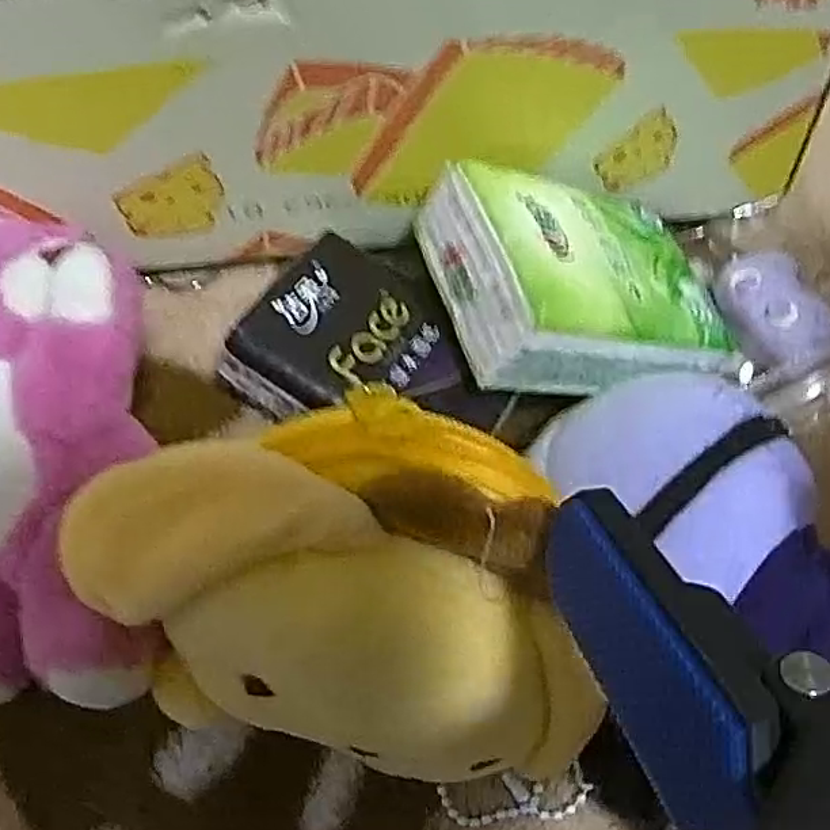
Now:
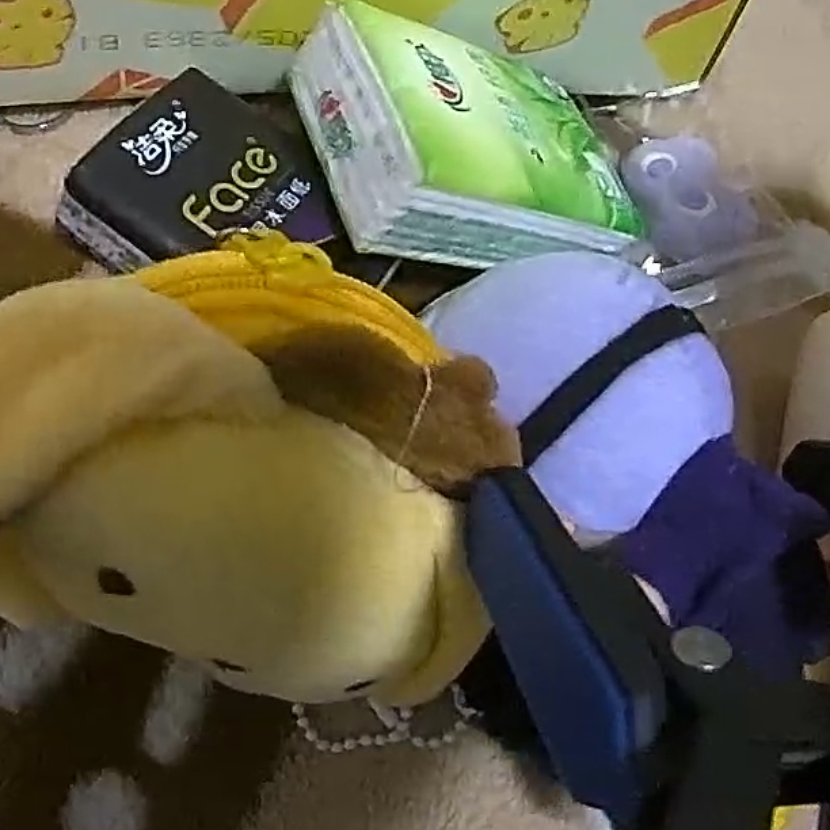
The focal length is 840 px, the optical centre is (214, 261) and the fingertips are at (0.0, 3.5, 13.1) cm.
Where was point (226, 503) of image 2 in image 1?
[339, 618]
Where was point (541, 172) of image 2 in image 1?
[639, 306]
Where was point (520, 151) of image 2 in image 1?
[619, 288]
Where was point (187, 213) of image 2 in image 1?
[333, 363]
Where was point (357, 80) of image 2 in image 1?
[475, 234]
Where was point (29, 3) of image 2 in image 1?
[180, 179]
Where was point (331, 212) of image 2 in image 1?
[457, 354]
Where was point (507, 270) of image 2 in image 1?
[612, 394]
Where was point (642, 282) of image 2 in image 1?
[733, 394]
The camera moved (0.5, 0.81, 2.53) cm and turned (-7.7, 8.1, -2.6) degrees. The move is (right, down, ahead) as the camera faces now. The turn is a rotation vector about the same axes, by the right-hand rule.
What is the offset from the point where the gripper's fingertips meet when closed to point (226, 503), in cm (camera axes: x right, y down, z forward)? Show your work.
Same point in image 1: (339, 618)
Lens distortion: too large to triangulate
Estimated depth ≈ 10.2 cm
Right of the camera = (x - centre x) * depth / focal length = (226 - 214) * 10.2 / 840 = 0.1 cm
Down from the camera = (y - centre y) * depth / focal length = (503 - 261) * 10.2 / 840 = 2.9 cm
From the fingertips = (right, down, depth) - fingertips = (0.1, 2.9, 10.2) - (0.0, 3.5, 13.1) = (0.1, -0.6, -2.9) cm
Between the fingers? maybe
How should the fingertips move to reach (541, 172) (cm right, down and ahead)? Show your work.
Same point in image 1: (639, 306)
Lens distortion: too large to triangulate
Estimated depth ≈ 16.2 cm
Right of the camera ≈ 6.7 cm
Down from the camera ≈ -1.8 cm
From the fingertips = (right, down, depth) - fingertips = (6.7, -1.8, 16.2) - (0.0, 3.5, 13.1) = (6.7, -5.3, 3.1) cm
Between the fingers? no
